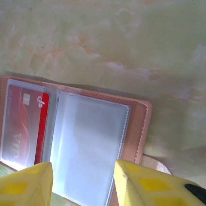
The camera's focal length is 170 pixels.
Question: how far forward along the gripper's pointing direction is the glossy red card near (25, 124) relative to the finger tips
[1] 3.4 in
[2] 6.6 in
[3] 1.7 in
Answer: 1

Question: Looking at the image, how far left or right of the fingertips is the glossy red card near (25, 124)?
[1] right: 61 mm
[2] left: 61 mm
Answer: 2

